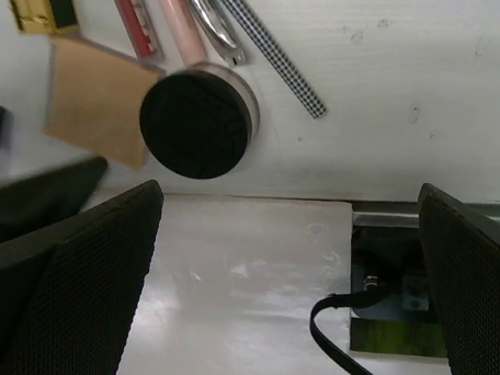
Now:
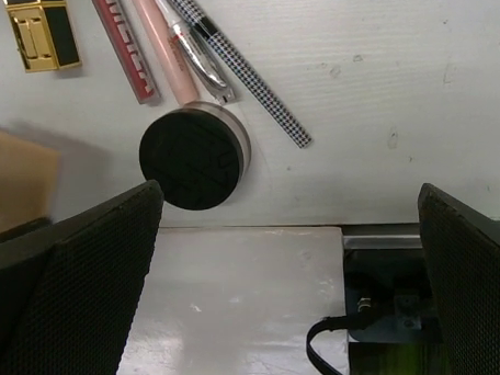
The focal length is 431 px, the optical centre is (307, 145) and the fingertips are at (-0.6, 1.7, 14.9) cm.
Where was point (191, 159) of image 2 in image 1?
[196, 126]
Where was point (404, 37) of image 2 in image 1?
[436, 3]
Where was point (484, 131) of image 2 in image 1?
out of view
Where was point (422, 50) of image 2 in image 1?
[455, 19]
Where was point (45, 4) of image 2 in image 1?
out of view
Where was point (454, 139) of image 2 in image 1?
[480, 118]
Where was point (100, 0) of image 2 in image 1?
out of view
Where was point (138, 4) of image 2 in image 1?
out of view
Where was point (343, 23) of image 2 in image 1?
out of view
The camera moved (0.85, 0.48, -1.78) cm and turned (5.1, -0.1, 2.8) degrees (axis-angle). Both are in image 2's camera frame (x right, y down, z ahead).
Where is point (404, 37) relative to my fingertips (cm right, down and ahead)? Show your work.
Same point in image 1: (436, 3)
Lens distortion: small
Without the rotation = (436, 3) rotated by (-5.1, 0.1, -2.8) degrees = (428, 38)
Shift in x = 428 - 404 = 24 px
Pixels from centre = 428 - 307 = 121 px
Depth = (focal length × move right - pixels from centre × move ahead) / shift = (431 × 0.85 - 121 × (-1.78)) / 24 = (366.35 - (-215.38)) / 24 = 581.73 / 24 = 24.2 cm
Right of the camera = (x - centre x) × depth / focal length = (404 - 307) × 24.2 / 431 = 5.4 cm
Down from the camera = (y - centre y) × depth / focal length = (37 - 145) × 24.2 / 431 = -6.1 cm
Offset = (right, down, depth) - fingertips = (5.4, -6.1, 24.2) - (-0.6, 1.7, 14.9) = (6.0, -7.8, 9.3) cm
Is that point where the fingertips would close? no
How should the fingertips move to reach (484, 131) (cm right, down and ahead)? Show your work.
Same point in image 1: out of view, so can't triangulate
Depth by eye ≈ 24.9 cm
Right of the camera = (x - centre x) × depth / focal length = (484 - 307) × 24.9 / 431 = 10.2 cm
Down from the camera = (y - centre y) × depth / focal length = (131 - 145) × 24.9 / 431 = -0.8 cm
Offset = (right, down, depth) - fingertips = (10.2, -0.8, 24.9) - (-0.6, 1.7, 14.9) = (10.8, -2.5, 10.0) cm
Is that point where the fingertips would close? no
